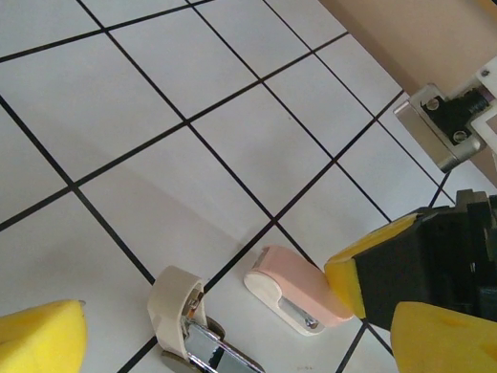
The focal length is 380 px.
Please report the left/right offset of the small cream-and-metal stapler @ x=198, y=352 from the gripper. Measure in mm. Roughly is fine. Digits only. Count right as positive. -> -20
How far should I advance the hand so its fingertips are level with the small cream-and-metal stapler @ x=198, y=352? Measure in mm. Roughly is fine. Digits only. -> 65
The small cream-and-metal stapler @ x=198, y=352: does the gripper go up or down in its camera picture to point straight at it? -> down
